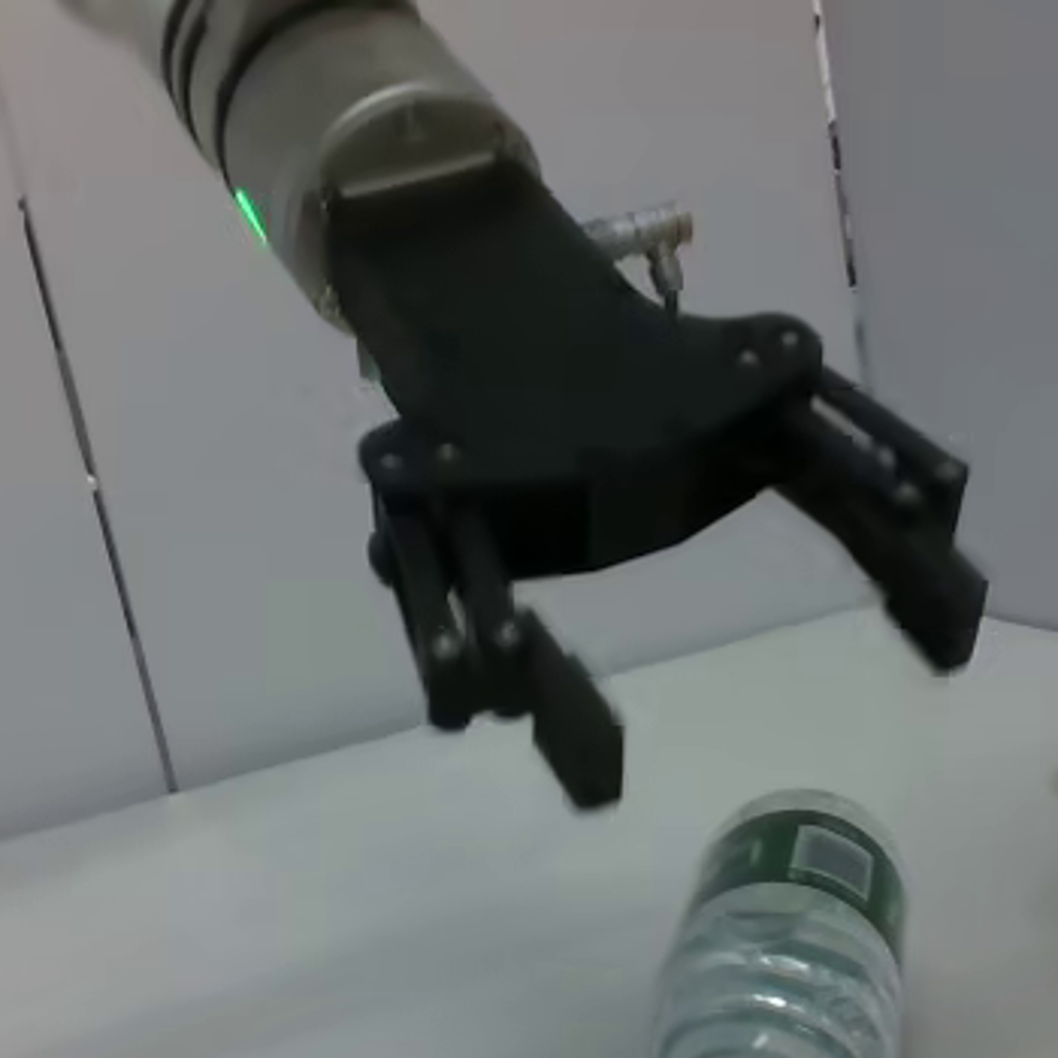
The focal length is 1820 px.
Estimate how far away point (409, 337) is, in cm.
35.8
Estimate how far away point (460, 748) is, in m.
0.86
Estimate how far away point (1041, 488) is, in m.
0.86
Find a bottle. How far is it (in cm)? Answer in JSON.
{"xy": [781, 999], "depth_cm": 41.4}
